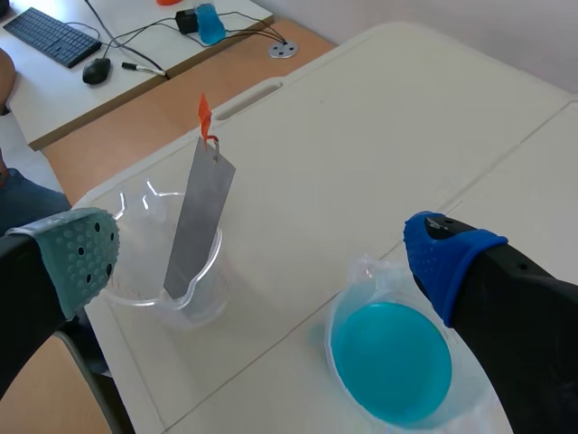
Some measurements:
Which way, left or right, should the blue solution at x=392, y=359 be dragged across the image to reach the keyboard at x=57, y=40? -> left
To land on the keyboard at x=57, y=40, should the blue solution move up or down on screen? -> up
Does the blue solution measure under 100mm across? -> yep
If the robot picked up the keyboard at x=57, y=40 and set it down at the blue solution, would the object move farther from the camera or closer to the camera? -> closer
